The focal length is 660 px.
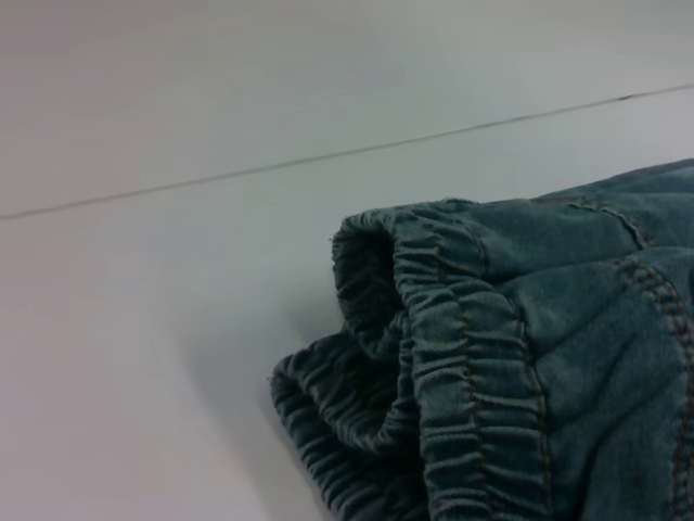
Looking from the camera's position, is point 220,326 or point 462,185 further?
point 462,185

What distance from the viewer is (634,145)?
457 millimetres

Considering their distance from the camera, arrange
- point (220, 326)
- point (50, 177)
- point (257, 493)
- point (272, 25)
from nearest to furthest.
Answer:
point (257, 493), point (220, 326), point (50, 177), point (272, 25)

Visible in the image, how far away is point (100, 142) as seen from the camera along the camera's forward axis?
0.414m

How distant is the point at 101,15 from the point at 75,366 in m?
0.456

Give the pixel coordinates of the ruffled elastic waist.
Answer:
(455, 359)

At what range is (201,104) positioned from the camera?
46.8 centimetres

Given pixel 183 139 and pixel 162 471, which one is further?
pixel 183 139

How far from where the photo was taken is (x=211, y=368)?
0.268m

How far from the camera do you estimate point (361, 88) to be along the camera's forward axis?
0.510 meters

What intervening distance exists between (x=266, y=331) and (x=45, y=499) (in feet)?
0.341

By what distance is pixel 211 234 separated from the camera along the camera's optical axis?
34.0cm

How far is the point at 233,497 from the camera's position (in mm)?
227

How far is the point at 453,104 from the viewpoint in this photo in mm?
495

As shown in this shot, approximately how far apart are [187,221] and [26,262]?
0.078 m

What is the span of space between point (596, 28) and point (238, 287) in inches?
21.32

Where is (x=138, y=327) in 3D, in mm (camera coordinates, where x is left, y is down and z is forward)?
(86, 27, 284)

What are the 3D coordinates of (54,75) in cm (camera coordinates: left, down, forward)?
(21.1, -14.0, 49.6)
